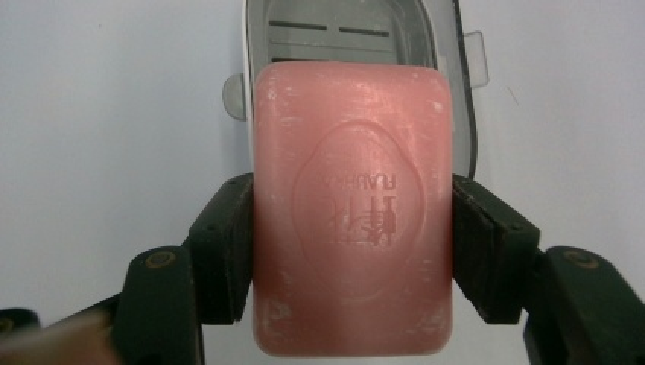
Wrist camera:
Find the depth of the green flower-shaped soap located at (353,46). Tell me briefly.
I don't see a green flower-shaped soap.

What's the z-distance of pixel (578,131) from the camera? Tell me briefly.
Pixel (578,131) sits about 18.6cm away.

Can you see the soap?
yes

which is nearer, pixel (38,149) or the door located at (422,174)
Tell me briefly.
I can't tell, because I don't see any door.

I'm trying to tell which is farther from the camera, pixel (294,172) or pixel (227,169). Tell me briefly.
Pixel (227,169) sits farther back.

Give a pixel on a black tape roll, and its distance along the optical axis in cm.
I don't see a black tape roll.

